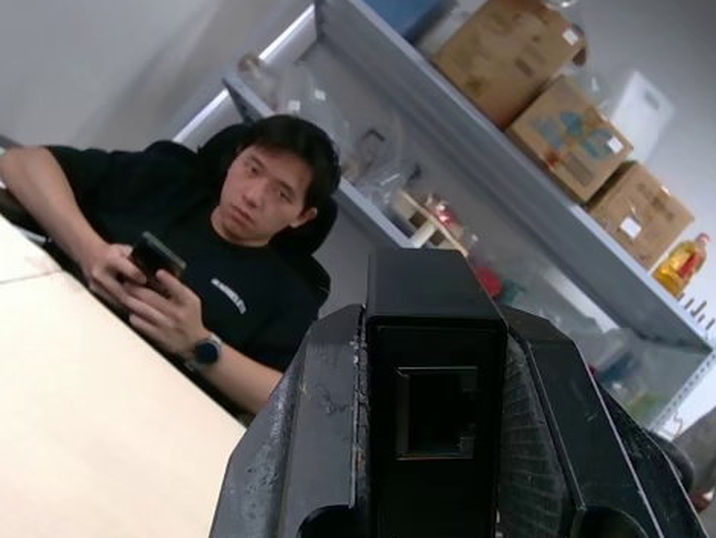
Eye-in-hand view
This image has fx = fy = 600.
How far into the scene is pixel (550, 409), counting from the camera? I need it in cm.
6.7 cm
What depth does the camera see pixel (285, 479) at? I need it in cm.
6.2 cm
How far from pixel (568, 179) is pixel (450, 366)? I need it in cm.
169.2 cm
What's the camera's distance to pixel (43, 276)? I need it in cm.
58.1 cm
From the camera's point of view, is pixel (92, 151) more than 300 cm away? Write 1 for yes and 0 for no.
0
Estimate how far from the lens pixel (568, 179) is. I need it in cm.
165.5 cm
